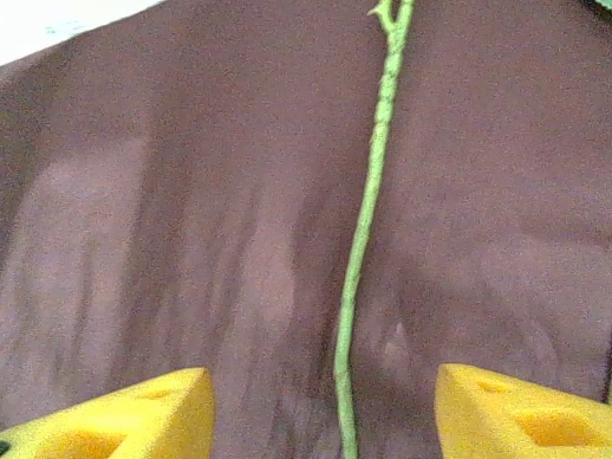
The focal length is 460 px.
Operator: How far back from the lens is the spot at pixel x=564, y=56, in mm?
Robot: 178 mm
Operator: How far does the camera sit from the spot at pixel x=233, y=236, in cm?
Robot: 19 cm
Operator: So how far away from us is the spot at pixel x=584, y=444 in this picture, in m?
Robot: 0.07 m
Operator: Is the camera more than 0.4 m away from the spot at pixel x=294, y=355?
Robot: nope
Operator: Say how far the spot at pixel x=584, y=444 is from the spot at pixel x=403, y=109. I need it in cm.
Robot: 14 cm
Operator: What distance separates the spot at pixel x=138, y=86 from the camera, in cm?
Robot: 21 cm
